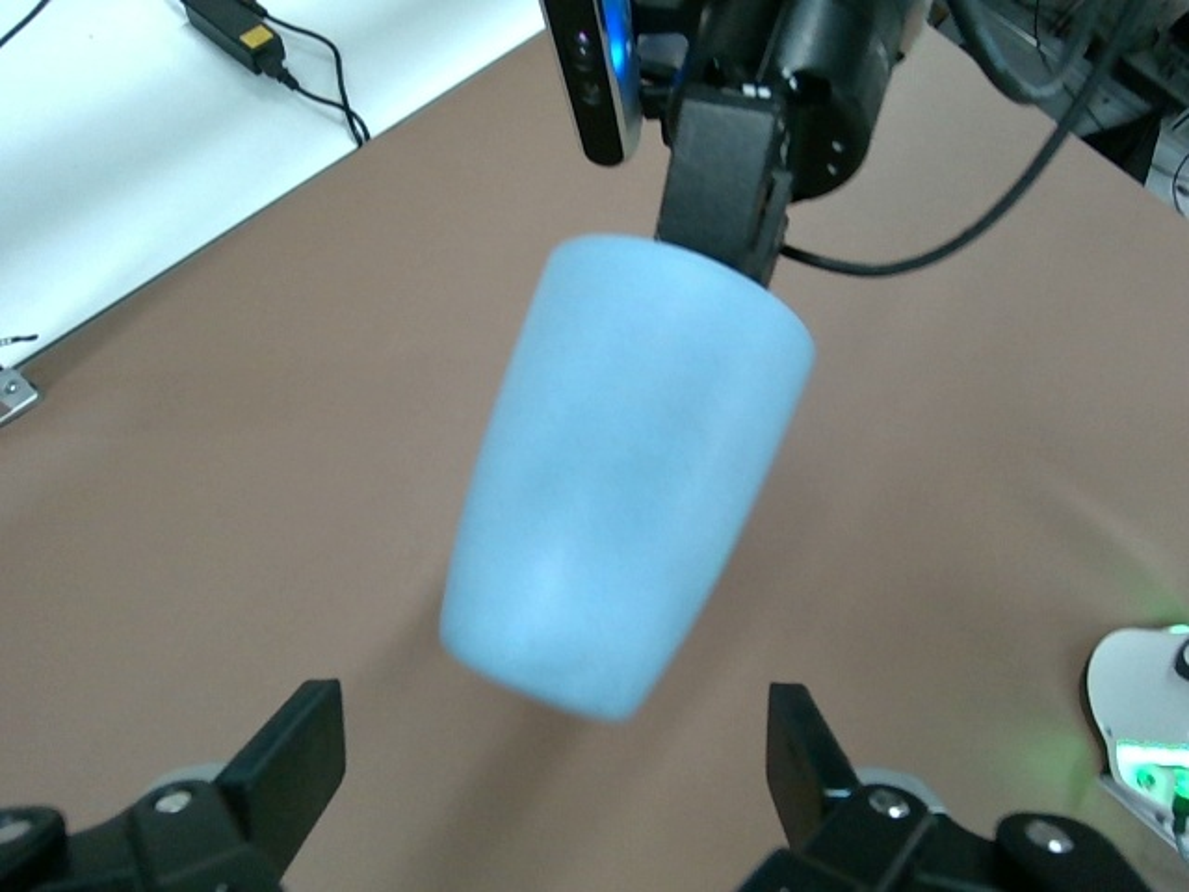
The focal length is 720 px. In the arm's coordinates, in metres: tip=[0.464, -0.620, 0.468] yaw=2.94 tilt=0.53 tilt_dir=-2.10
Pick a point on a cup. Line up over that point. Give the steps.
Cup: pixel (634, 502)
Going straight down, the gripper lands at: (488, 757)
Offset right in the picture ≈ 0.021 m
Offset up in the picture ≈ 0.056 m
Picture right, in the arm's axes = (cos(yaw), sin(yaw)) = (cos(2.94), sin(2.94)) = (-0.980, 0.200)
Picture up, in the arm's axes = (-sin(yaw), cos(yaw)) = (-0.200, -0.980)
Move = offset right × picture right + offset up × picture up = 0.021 × (-0.980, 0.200) + 0.056 × (-0.200, -0.980) = (-0.032, -0.051) m
Goal = tip + move = (0.464, -0.620) + (-0.032, -0.051) = (0.432, -0.671) m
Distance to move = √((-0.032)² + (-0.051)²) = 0.060 m
Lined up to begin with (within 0.02 m)? 0.060 ≥ 0.02, so no
